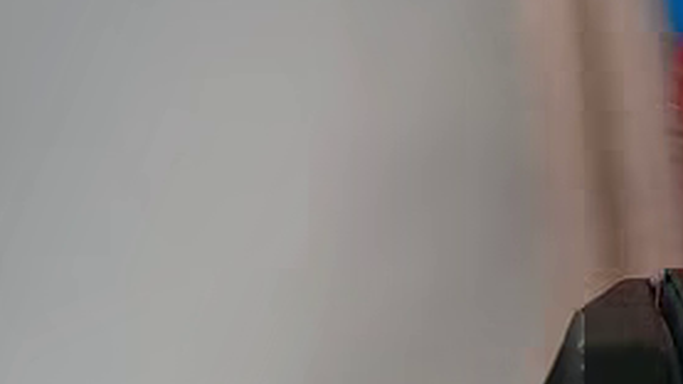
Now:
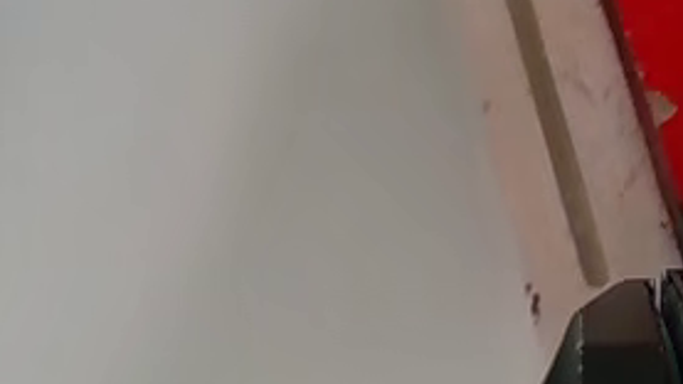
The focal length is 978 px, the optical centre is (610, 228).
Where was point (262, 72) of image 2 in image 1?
out of view
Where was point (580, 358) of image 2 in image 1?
on the gripper
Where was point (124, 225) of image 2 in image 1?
out of view
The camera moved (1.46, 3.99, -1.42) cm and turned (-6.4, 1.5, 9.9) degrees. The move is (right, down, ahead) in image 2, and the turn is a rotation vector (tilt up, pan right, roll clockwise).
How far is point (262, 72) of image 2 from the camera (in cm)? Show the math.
Match in image 1: out of view, so can't triangulate
Depth: about 14.3 cm
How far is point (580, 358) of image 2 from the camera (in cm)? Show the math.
Match in image 1: it moves with the camera, so can't triangulate
Depth: about 7.6 cm
